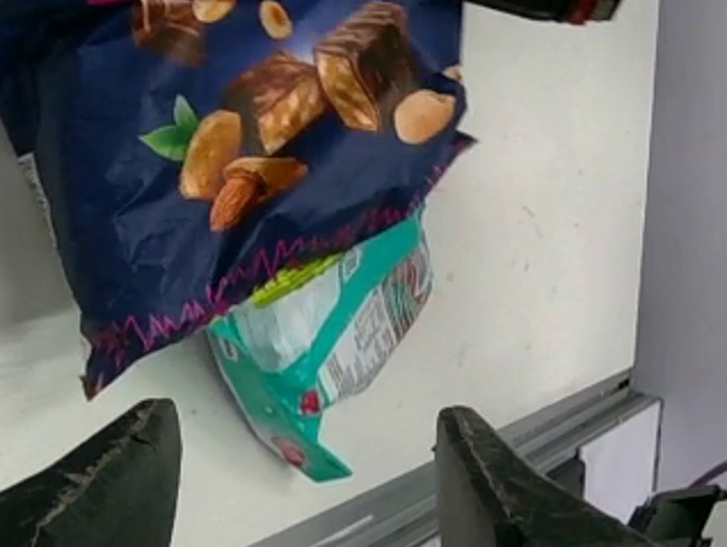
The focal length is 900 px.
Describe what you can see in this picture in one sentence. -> A dark blue bag printed with nuts and chocolate pieces overlaps a teal package on a white surface, with two dark gripper fingers at the bottom of the view.
Compared with the chip bag at (216, 17), is point (645, 294) closer to the camera? -> no
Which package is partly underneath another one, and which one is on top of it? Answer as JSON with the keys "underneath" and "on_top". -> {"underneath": "teal and white package", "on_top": "dark blue bag"}
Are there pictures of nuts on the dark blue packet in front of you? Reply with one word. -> Yes
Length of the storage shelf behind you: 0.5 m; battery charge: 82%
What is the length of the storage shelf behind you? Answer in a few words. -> 0.5 m
